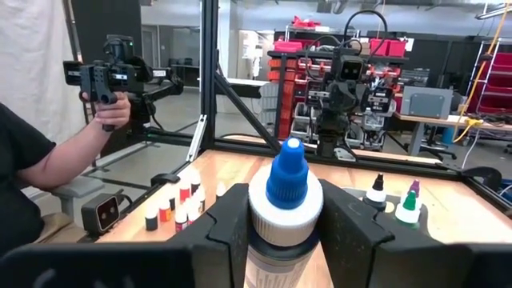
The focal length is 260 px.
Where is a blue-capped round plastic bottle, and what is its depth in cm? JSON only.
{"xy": [285, 187], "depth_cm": 8.1}
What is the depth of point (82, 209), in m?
0.37
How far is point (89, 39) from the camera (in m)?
2.33
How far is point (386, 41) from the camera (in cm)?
201.4
